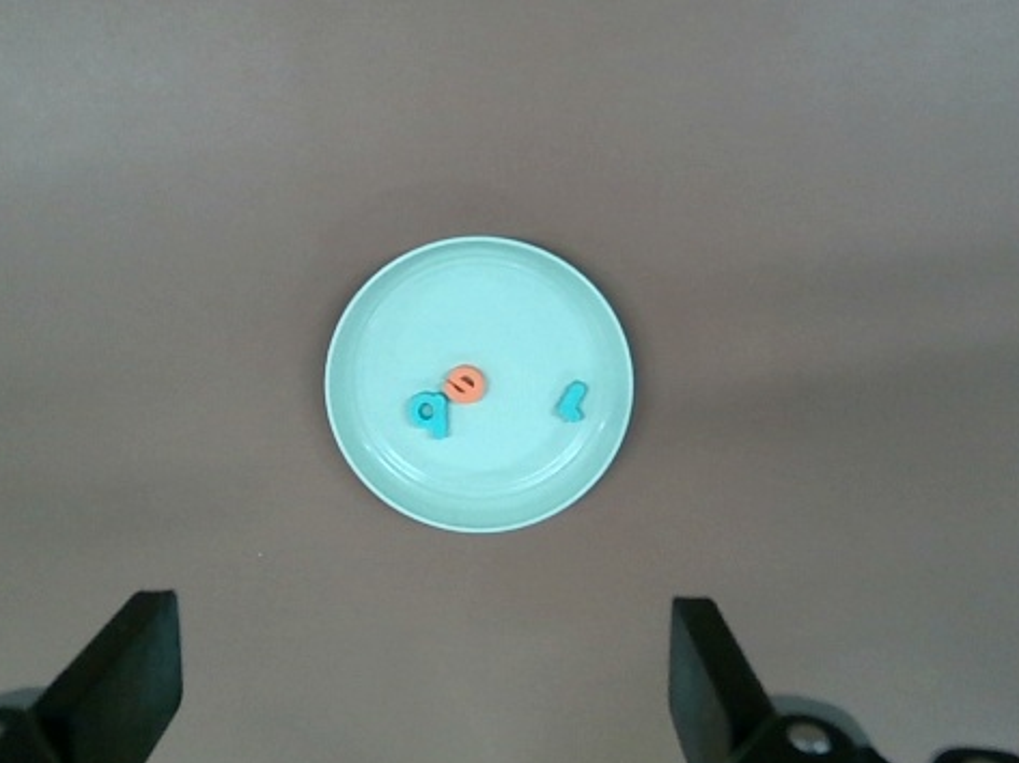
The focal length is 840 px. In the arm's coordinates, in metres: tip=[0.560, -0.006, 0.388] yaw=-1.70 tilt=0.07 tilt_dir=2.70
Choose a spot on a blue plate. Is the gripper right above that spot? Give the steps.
Blue plate: at (498, 307)
Going straight down, the gripper lands at: (477, 296)
Error right in the image ≈ 0.014 m
Error up in the image ≈ -0.007 m
Image right, in the arm's axes = (cos(yaw), sin(yaw)) = (cos(-1.70), sin(-1.70)) = (-0.129, -0.992)
Image up, in the arm's axes = (-sin(yaw), cos(yaw)) = (0.992, -0.129)
Move = error right × image right + error up × image up = 0.014 × (-0.129, -0.992) + (-0.007) × (0.992, -0.129) = (-0.009, -0.013) m
Goal = tip + move = (0.560, -0.006) + (-0.009, -0.013) = (0.551, -0.019) m
Distance to move = √((-0.009)² + (-0.013)²) = 0.016 m
Lined up (within 0.02 m)? 0.016 < 0.02, so yes
